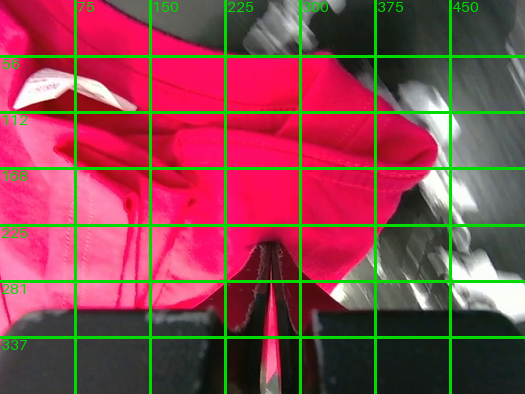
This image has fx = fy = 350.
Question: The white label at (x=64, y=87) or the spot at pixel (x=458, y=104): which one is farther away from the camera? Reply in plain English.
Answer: The white label at (x=64, y=87) sits farther back.

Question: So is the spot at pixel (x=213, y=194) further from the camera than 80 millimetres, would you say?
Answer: yep

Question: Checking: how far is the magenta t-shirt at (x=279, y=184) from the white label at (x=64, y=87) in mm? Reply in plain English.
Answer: Roughly 87 millimetres in a straight line.

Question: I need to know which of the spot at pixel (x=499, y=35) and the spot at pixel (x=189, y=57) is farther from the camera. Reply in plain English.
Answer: My answer is the spot at pixel (x=189, y=57).

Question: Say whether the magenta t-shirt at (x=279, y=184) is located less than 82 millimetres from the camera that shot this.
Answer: nope

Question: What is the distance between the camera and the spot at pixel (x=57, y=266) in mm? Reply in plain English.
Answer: About 166 millimetres from the camera.

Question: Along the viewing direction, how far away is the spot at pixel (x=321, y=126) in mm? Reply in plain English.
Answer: 119 millimetres or so.

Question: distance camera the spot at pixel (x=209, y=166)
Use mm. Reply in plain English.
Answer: 134 millimetres.

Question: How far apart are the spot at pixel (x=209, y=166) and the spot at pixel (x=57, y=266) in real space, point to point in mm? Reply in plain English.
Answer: 93 millimetres

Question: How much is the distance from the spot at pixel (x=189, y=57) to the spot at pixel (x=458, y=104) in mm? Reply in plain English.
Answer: It comes to 92 millimetres.

